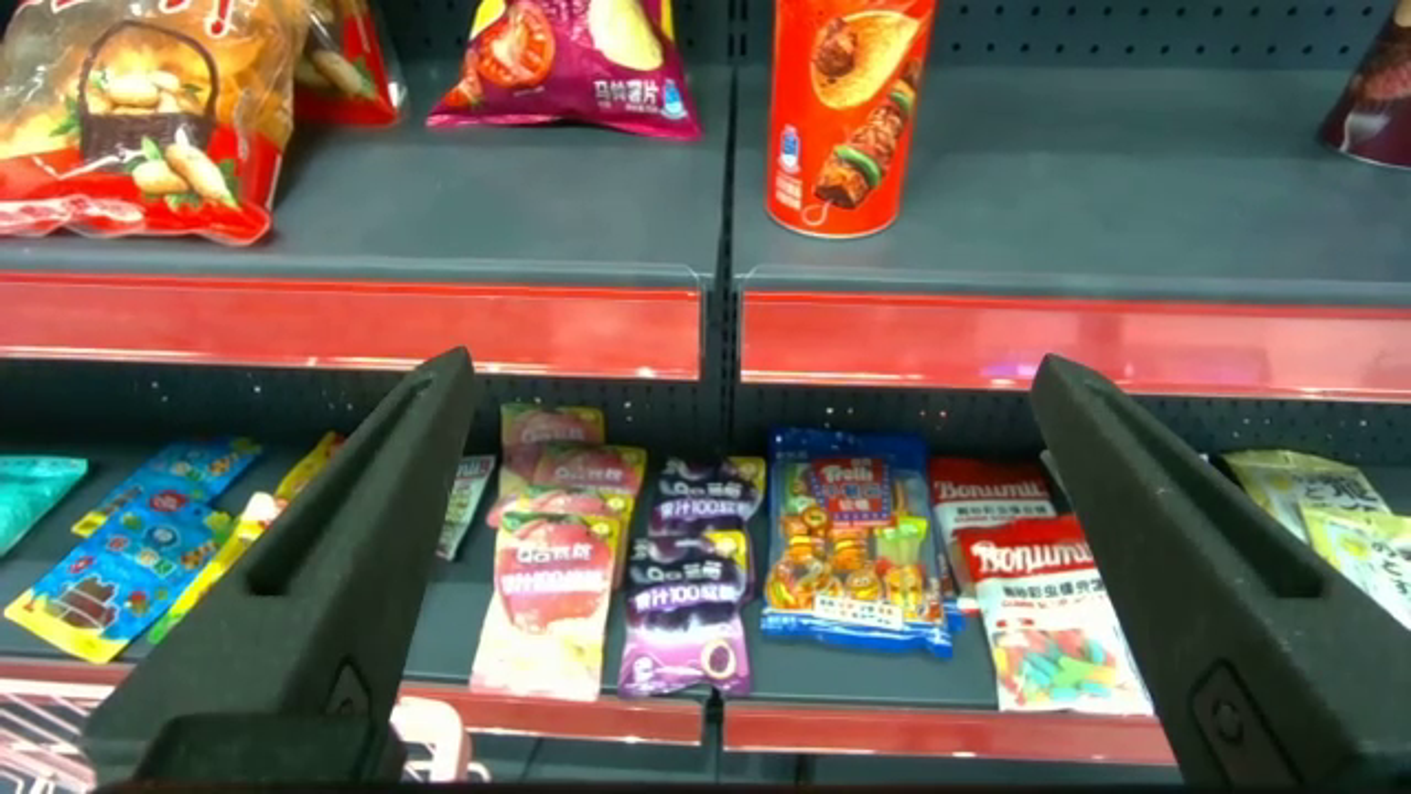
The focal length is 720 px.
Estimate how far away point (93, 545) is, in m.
0.694
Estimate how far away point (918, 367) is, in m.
0.309
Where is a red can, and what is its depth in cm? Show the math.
Position in the image: (849, 111)
Edge pixels: (769, 113), (912, 120)
Apparent size = sqrt((912 - 769)^2 + (120 - 113)^2) = 143 px
Actual size ≈ 6.3 cm
Distance from the camera = focal length * actual size / apparent size = 720 * 6.3 / 143 = 31.7 cm
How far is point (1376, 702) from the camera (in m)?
0.068
